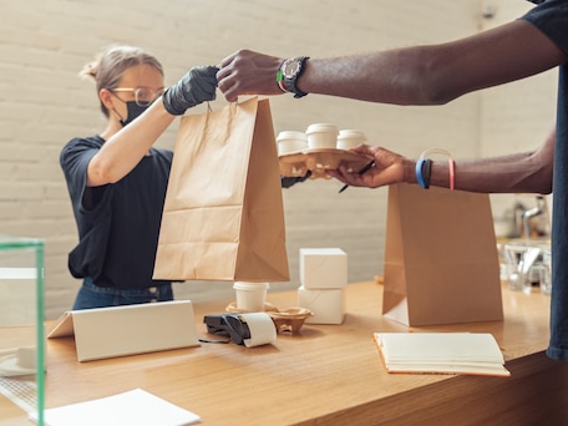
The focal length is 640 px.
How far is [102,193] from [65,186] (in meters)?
1.25

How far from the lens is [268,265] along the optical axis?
1224 millimetres

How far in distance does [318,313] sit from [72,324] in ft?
1.99

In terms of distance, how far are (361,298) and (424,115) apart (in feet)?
8.96

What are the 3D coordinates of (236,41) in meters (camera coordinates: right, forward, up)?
(-0.27, 3.52, 0.95)

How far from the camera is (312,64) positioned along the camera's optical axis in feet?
4.03

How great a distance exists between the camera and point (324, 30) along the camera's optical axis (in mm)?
3884

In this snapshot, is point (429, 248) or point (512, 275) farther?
point (512, 275)

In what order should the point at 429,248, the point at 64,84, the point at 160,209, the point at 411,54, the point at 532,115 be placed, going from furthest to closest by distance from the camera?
the point at 532,115 > the point at 64,84 > the point at 160,209 > the point at 429,248 > the point at 411,54

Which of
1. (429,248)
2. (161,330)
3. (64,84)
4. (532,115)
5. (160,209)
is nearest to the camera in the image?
(161,330)

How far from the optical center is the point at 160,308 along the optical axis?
1.36 metres

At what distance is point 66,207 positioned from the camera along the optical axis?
2.98 metres

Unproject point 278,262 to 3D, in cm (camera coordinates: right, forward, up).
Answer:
(-1, 124, -9)

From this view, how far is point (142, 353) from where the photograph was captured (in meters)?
1.29

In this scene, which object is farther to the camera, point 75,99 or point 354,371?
point 75,99

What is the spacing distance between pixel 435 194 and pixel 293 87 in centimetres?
63

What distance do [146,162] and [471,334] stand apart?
115cm

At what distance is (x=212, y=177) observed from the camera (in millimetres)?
1276

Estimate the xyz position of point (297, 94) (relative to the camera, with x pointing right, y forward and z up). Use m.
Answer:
(0.03, 1.26, 0.24)

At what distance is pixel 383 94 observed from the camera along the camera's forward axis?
44.7 inches

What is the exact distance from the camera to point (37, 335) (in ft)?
2.14

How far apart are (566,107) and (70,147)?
1.38 meters

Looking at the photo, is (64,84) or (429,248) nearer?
(429,248)
